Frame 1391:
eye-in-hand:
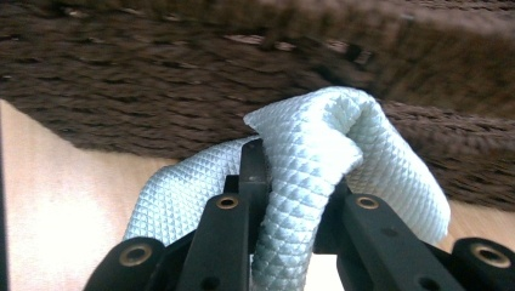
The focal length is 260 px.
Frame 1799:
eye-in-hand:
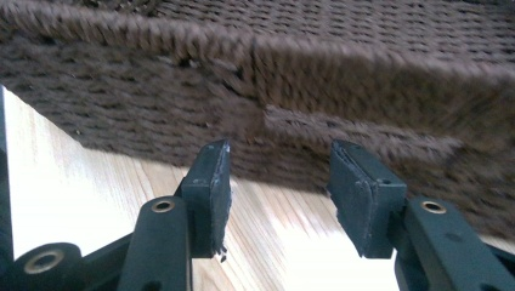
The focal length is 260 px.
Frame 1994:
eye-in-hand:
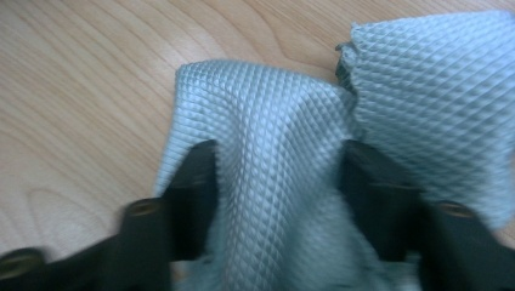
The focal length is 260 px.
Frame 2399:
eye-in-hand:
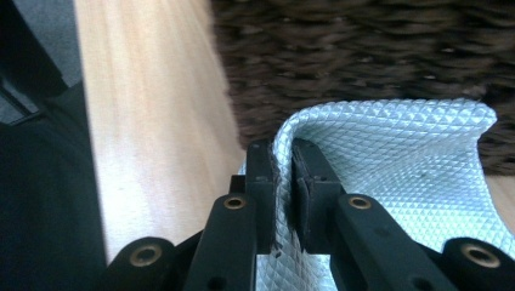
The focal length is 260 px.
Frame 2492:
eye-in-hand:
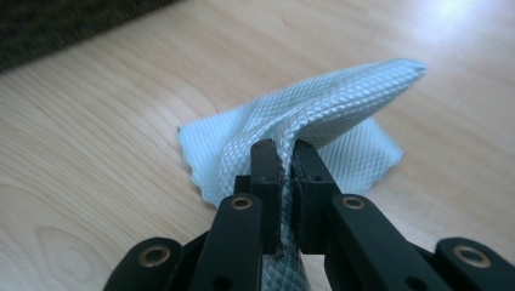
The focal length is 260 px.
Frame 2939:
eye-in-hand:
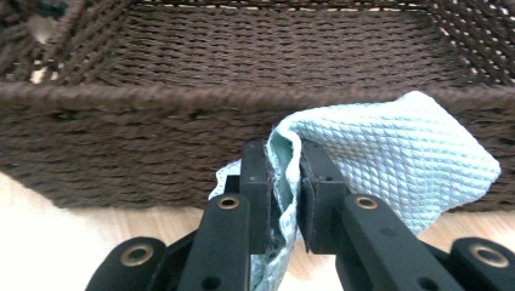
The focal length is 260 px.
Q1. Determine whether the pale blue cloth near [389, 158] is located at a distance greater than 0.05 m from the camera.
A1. yes

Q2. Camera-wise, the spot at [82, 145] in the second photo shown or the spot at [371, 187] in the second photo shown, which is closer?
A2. spot at [371, 187] in the second photo shown

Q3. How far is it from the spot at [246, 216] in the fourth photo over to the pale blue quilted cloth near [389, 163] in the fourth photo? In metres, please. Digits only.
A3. 0.065

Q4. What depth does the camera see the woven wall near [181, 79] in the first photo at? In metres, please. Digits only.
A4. 0.093

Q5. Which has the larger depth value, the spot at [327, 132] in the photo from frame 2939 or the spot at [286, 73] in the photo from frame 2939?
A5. spot at [286, 73] in the photo from frame 2939

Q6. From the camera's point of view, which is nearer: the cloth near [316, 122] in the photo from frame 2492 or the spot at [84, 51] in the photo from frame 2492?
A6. cloth near [316, 122] in the photo from frame 2492

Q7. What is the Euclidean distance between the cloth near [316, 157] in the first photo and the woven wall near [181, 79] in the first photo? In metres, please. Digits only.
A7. 0.055

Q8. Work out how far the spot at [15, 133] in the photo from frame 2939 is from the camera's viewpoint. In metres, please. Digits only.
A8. 0.122

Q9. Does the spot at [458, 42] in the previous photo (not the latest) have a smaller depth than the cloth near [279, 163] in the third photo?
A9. no

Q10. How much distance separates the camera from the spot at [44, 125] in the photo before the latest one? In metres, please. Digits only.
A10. 0.185

